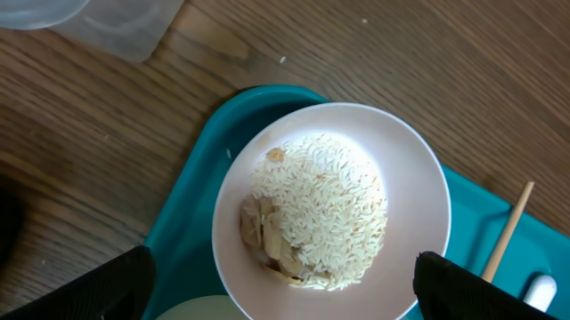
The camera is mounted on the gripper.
With the gripper at the image centre, which of its sides is more likely to bump the teal tray at [537, 254], left or right?

right

If a crop mistakenly cut the part of the white bowl at [377, 299] out of the photo, which half was removed, right or left?

right

